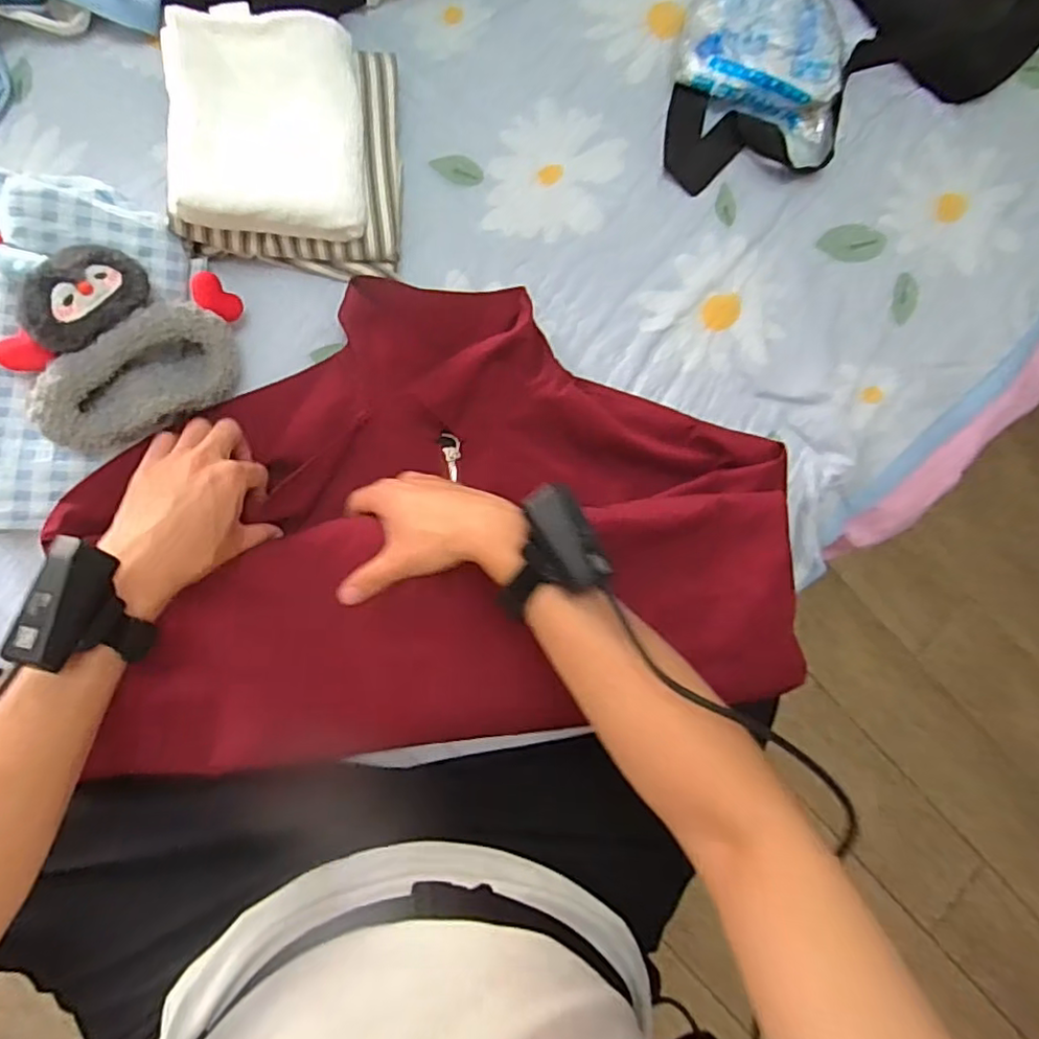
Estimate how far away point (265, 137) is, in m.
0.511
